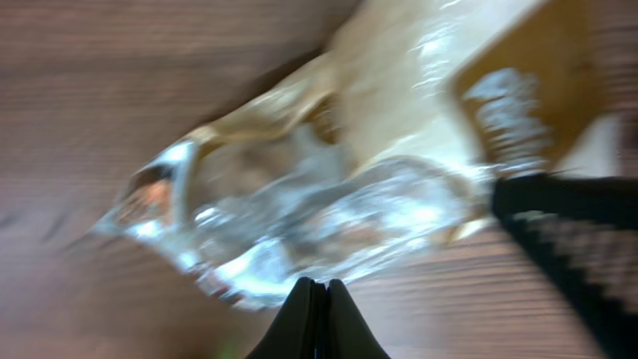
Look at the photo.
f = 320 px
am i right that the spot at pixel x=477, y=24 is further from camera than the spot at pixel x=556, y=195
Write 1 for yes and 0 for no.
1
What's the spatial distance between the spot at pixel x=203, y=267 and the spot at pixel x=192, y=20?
0.120 m
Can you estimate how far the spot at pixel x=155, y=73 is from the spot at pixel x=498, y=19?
0.160 m
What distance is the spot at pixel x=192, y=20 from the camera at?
0.148 m
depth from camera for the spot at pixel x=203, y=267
0.167 m
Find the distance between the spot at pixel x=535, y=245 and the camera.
0.103 m
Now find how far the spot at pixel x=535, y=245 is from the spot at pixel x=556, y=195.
0.019 m
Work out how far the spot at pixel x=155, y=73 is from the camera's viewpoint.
0.160 m
